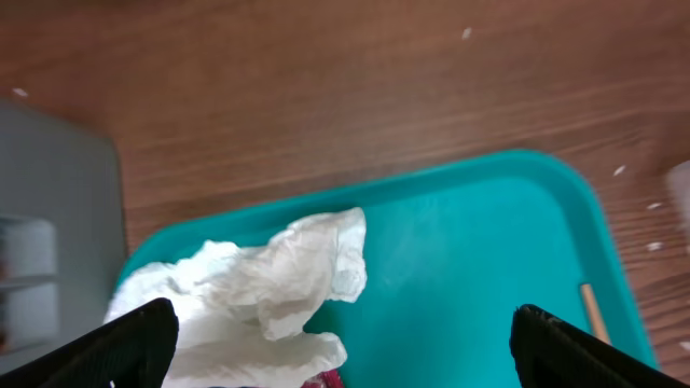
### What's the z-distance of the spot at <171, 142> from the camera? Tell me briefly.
The spot at <171, 142> sits 25.1 centimeters from the camera.

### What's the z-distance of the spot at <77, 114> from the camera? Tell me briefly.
The spot at <77, 114> sits 25.8 centimeters from the camera.

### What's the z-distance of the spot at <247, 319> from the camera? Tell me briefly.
The spot at <247, 319> sits 19.7 centimeters from the camera.

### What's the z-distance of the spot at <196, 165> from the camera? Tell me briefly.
The spot at <196, 165> sits 24.7 centimeters from the camera.

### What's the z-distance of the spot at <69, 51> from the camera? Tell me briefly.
The spot at <69, 51> sits 26.8 centimeters from the camera.

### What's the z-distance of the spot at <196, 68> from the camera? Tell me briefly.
The spot at <196, 68> sits 26.1 centimeters from the camera.

